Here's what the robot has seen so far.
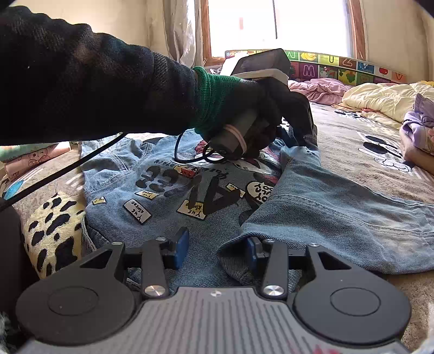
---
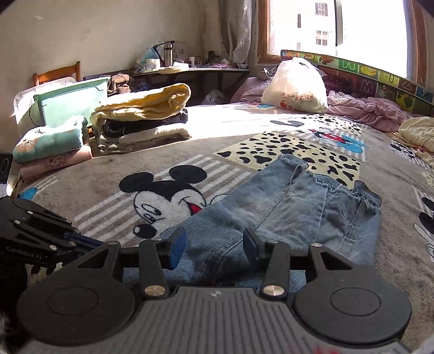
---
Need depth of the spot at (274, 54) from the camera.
Roughly 1.517 metres

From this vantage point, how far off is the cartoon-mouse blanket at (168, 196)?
Roughly 0.305 metres

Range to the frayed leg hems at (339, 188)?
Roughly 0.273 metres

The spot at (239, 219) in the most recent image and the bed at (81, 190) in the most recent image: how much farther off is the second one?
Roughly 0.083 metres

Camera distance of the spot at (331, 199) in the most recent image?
Roughly 0.259 metres

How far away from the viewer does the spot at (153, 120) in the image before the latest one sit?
Roughly 0.174 metres

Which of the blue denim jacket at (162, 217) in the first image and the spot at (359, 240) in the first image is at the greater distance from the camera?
The blue denim jacket at (162, 217) in the first image

